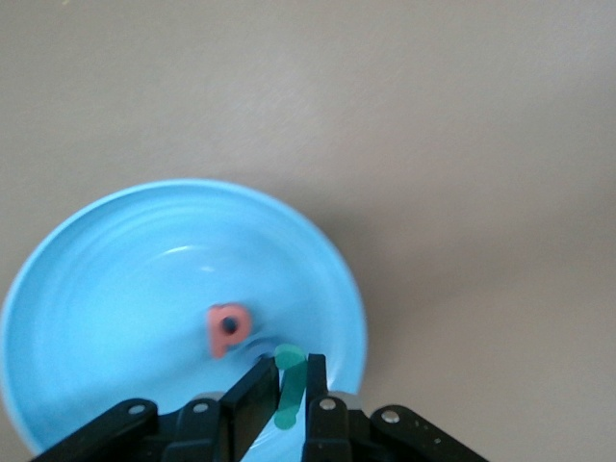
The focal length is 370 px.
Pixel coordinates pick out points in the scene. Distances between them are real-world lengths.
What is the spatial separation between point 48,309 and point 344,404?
0.177 metres

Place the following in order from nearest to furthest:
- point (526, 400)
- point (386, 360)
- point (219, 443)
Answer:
point (219, 443) < point (386, 360) < point (526, 400)

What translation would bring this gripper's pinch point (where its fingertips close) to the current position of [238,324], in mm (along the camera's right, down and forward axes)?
(-33, -9, 58)

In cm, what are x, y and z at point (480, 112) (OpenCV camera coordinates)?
(11.0, -8.0, 24.0)

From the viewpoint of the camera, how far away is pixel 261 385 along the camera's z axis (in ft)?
0.454

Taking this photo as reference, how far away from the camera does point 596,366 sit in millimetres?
280

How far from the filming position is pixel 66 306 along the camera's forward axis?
207 mm

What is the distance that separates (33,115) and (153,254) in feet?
0.324

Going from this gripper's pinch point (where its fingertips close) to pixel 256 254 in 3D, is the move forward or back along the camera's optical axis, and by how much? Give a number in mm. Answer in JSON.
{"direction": "forward", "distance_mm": 59}

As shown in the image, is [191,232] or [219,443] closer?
[219,443]

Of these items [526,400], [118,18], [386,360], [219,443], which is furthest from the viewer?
[526,400]

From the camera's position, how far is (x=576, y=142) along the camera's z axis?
25.3cm

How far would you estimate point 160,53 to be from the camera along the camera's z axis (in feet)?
0.682

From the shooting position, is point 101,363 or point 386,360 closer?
point 101,363

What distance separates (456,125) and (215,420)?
21.8 centimetres

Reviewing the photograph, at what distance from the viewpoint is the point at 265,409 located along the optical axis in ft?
0.466

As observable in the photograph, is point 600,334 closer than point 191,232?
No

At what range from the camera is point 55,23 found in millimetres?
198

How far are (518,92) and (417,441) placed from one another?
0.764 ft

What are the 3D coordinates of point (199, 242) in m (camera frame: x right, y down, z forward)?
(-0.065, 0.004, 0.219)

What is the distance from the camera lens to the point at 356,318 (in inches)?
8.75

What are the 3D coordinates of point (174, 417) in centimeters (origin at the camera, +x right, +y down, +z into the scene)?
(-4.1, 5.4, 11.0)

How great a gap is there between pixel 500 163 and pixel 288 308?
169mm

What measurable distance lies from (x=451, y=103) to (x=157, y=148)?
183mm

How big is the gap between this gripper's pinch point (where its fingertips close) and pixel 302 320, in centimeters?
6.8

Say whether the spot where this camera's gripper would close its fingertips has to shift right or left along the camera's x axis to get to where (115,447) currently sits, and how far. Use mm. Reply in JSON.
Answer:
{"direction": "left", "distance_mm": 41}

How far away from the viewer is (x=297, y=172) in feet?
0.749
